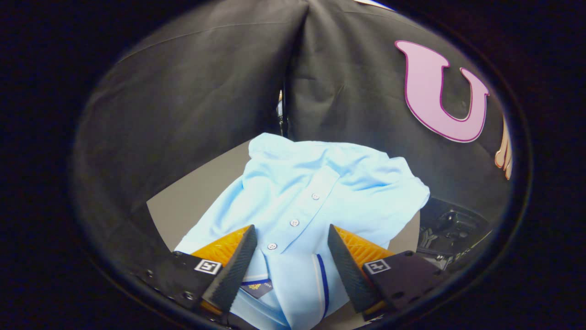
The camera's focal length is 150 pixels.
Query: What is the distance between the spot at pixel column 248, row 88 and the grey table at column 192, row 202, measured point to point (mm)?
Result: 268 mm
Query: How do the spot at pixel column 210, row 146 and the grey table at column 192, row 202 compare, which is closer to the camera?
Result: The grey table at column 192, row 202
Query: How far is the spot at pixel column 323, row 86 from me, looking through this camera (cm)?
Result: 32.5 cm
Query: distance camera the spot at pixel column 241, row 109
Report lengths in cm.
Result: 27.4 cm
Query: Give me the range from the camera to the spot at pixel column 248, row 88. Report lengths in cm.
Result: 25.5 cm
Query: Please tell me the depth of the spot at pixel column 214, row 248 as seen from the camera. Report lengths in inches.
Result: 3.4 in
